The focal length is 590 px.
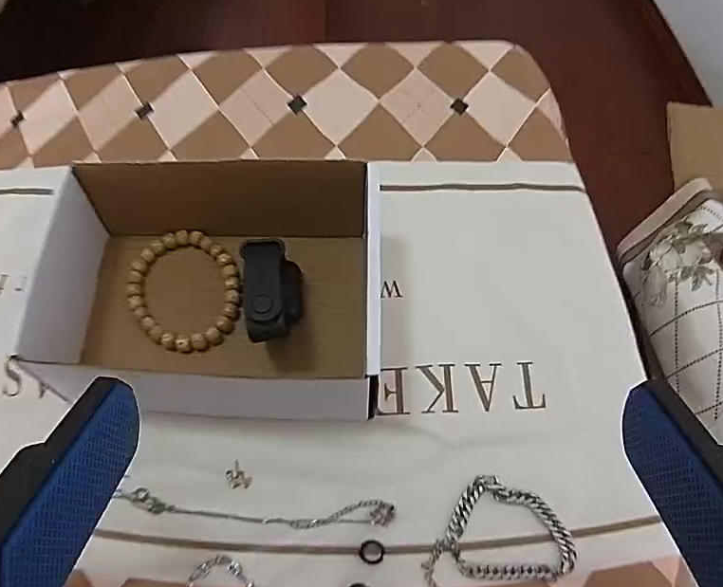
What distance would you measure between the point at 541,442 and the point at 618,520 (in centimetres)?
6.4

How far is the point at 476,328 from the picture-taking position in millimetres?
336

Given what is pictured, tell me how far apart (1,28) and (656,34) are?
1.57 metres

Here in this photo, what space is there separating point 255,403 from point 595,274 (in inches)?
8.71

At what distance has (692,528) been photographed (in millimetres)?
78

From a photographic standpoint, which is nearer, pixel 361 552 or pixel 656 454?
pixel 656 454

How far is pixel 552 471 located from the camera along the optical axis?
0.30 m

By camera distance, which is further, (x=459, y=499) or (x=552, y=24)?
(x=552, y=24)

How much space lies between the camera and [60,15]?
117.0 centimetres

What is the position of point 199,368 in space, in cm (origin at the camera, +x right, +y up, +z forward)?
(-9.1, -4.4, 32.2)

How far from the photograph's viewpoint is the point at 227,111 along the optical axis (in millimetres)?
411

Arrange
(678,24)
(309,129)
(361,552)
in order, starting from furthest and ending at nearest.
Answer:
(678,24)
(309,129)
(361,552)

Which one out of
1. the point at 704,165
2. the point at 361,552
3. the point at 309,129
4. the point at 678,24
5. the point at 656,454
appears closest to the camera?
the point at 656,454

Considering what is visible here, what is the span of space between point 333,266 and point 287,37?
0.92 meters

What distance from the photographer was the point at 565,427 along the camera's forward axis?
0.31m

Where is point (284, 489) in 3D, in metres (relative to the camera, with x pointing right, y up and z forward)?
(-0.040, -0.103, 0.294)

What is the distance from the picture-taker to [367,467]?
0.30 m

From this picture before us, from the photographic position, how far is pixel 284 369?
32.3 centimetres

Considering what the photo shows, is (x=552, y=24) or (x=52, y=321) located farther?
(x=552, y=24)

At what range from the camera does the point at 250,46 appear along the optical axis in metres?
1.10

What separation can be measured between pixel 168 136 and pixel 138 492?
0.25 m

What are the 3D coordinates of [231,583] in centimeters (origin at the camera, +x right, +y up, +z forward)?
(-6.7, -15.0, 26.9)

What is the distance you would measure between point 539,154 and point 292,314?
21.2 cm
